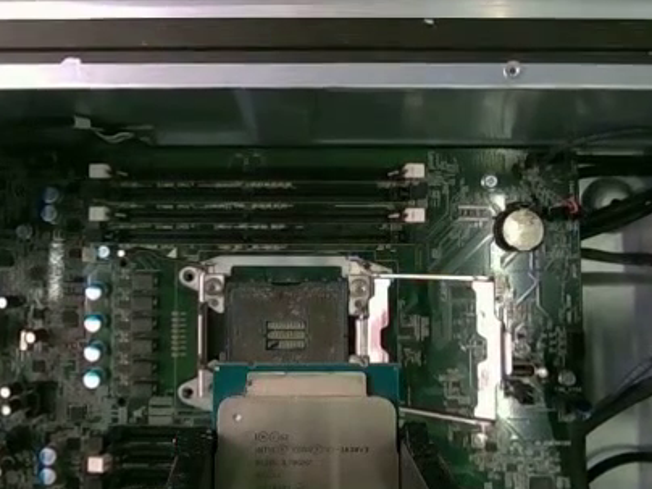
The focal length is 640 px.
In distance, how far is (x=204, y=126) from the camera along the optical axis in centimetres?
28.6

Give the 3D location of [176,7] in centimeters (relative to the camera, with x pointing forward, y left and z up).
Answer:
(32.7, 7.9, 12.6)

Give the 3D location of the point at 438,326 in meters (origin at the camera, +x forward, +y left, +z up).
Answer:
(0.317, -0.053, -0.039)

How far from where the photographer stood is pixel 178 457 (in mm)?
137

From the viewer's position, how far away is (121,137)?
0.291 metres

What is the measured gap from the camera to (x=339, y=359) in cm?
30.8

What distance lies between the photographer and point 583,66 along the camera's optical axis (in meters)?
0.168

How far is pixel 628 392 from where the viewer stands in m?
0.274

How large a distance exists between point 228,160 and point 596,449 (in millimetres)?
231

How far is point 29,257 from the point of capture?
0.993 ft

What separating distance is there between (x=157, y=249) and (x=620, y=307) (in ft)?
0.768

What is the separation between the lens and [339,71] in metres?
0.164

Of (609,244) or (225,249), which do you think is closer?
(225,249)

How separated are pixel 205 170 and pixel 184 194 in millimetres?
16

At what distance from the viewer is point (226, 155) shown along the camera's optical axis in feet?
1.013

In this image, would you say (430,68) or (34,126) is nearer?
(430,68)

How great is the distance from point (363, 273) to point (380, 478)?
0.160 metres

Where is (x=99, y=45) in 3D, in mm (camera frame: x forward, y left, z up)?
(159, 59, 51)

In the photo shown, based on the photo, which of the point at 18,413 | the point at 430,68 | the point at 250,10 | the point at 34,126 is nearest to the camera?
the point at 430,68

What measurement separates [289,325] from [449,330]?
0.077 m

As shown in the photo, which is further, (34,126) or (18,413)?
(18,413)

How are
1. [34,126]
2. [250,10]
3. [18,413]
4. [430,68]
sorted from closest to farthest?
[430,68], [34,126], [18,413], [250,10]

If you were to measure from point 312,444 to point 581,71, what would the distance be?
0.116 meters
